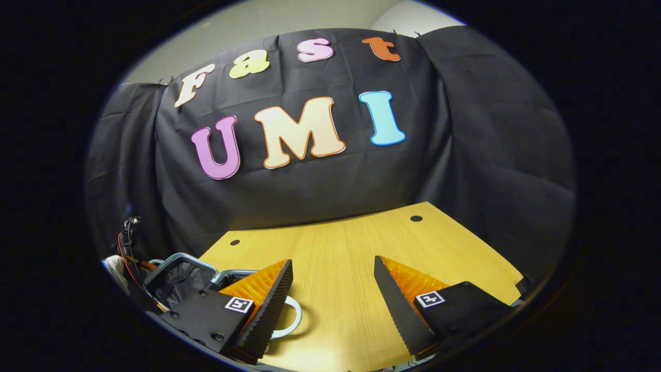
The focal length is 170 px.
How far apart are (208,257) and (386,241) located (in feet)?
2.588

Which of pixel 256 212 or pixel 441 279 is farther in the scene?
pixel 256 212

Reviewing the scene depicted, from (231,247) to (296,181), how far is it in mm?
483

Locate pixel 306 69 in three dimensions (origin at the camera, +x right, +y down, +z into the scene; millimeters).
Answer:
(-124, -681, 606)

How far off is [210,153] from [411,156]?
1.022 m

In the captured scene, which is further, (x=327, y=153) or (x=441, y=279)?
(x=327, y=153)

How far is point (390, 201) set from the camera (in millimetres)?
792

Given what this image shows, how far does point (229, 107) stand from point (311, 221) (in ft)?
2.605

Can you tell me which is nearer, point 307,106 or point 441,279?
point 441,279

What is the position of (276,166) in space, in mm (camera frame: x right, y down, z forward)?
(-251, -121, 711)

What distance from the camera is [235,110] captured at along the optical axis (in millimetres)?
625

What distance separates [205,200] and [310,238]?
2.068 feet

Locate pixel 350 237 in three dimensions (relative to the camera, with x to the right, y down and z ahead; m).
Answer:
(0.077, 0.213, 0.622)

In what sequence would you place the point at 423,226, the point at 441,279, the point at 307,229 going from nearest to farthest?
the point at 441,279 < the point at 423,226 < the point at 307,229

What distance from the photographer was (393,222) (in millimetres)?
676

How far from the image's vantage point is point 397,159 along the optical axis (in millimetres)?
738

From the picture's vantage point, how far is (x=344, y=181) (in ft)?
2.452

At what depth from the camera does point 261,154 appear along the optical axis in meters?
0.690

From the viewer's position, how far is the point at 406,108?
679 mm

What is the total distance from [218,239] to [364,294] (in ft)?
2.894

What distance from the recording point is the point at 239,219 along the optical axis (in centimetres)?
76.2

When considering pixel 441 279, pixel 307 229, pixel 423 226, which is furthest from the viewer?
pixel 307 229

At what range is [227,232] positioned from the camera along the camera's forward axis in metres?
0.778
